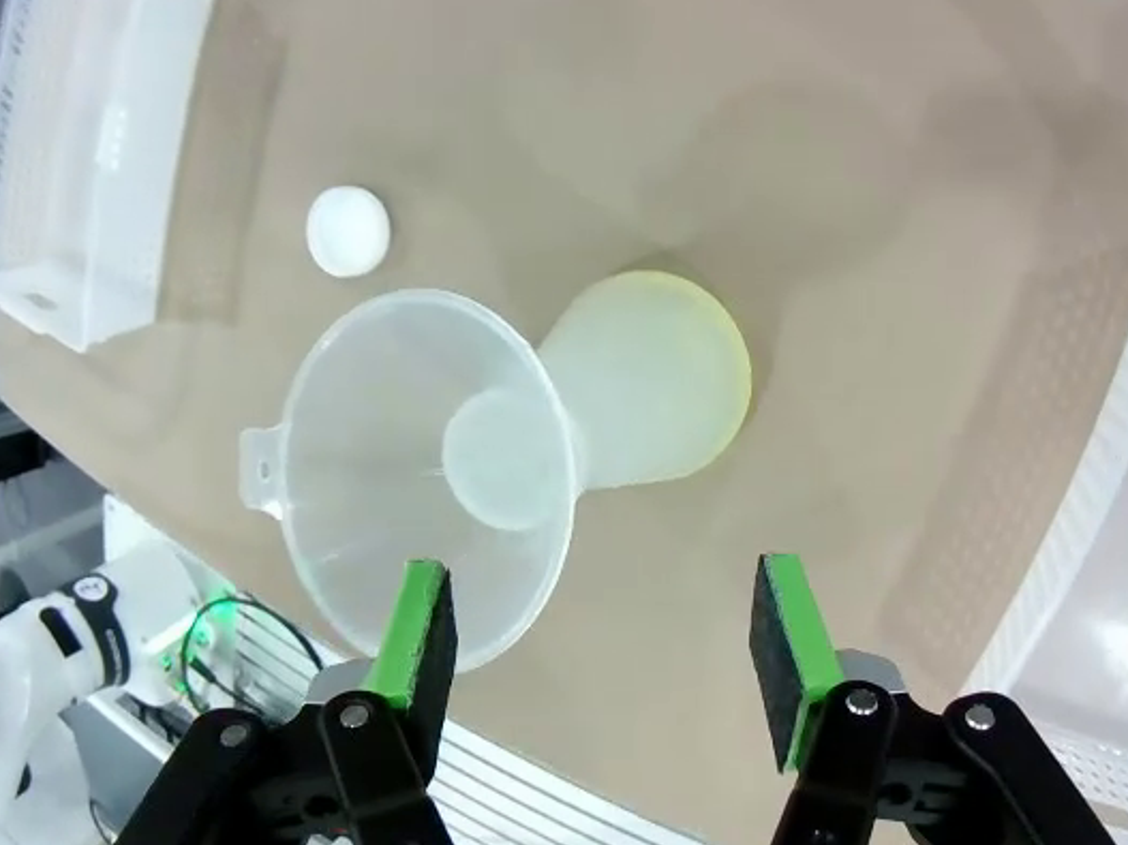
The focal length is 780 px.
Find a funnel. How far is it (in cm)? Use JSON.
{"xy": [433, 437], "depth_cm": 24.6}
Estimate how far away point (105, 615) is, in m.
0.66
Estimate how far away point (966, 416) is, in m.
0.34
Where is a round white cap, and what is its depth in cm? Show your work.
Position in the image: (347, 221)
Edge pixels: (348, 187), (348, 277)
Span in pixels = 277 - 187 = 90 px
Physical span ≈ 5.4 cm
Depth = focal length · physical span / span in pixels = 780 · 5.4 / 90 = 46.8 cm
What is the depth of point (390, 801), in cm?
8.3
